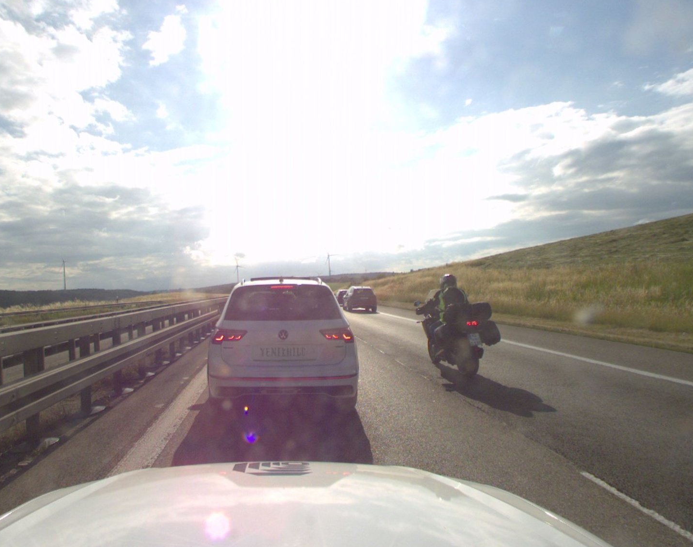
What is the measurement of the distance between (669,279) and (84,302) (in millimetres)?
41024

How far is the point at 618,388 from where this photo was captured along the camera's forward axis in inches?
295

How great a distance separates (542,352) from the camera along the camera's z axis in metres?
11.5

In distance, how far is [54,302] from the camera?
1269 inches

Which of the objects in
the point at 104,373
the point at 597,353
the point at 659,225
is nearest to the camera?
the point at 104,373

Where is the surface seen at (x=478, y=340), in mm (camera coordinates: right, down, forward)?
(1956, 1050, 7765)

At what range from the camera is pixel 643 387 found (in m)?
7.72

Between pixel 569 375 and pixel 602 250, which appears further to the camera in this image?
pixel 602 250

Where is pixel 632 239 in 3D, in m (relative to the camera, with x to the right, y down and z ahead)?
(33.49, -3.94, 64.05)

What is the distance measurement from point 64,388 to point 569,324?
19460 millimetres

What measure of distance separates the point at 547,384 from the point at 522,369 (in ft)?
4.21

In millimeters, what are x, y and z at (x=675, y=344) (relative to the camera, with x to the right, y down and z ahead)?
(7812, 1731, 13058)

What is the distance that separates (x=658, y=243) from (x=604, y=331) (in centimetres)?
4171

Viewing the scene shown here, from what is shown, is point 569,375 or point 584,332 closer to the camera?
point 569,375

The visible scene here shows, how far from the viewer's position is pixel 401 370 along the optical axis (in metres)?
8.70

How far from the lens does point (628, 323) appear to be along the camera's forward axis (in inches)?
724

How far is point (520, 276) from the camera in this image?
146 ft

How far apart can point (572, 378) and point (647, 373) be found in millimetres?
1703

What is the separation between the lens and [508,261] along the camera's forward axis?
76.5m

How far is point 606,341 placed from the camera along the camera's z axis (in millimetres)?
14028

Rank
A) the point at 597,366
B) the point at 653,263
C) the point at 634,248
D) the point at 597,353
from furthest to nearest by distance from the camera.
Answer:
the point at 634,248
the point at 653,263
the point at 597,353
the point at 597,366

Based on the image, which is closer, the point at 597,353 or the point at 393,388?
the point at 393,388

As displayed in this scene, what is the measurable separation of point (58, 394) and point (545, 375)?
738 centimetres
